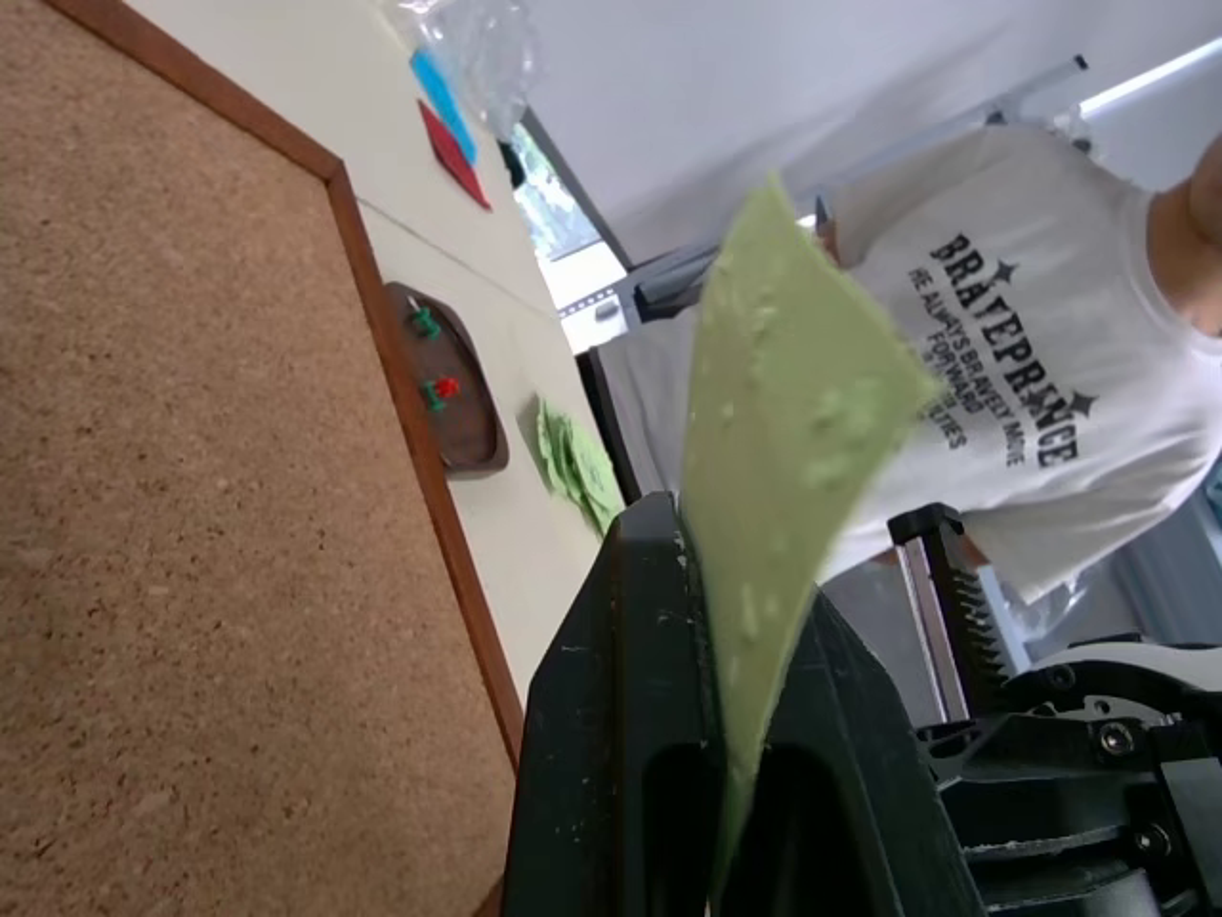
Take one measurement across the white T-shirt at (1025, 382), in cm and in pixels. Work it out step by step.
True size ≈ 53.6 cm
Edge pixels: (1019, 591), (1033, 128)
Size in pixels = √((1033 - 1019)² + (591 - 128)²) = 463 px
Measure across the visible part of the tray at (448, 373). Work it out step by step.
True size ≈ 8.8 cm
Edge pixels: (421, 292), (483, 475)
Size in pixels = √((483 - 421)² + (475 - 292)²) = 193 px
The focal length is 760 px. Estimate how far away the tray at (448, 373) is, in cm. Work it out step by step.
Distance from the camera = focal length × true size / size in pixels = 760 × 8.8 / 193 = 34.7 cm
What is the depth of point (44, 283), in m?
0.152
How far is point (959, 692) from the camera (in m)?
0.177
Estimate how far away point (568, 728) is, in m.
0.062
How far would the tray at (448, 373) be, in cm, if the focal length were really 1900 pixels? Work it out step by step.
Distance from the camera = focal length × true size / size in pixels = 1900 × 8.8 / 193 = 86.6 cm
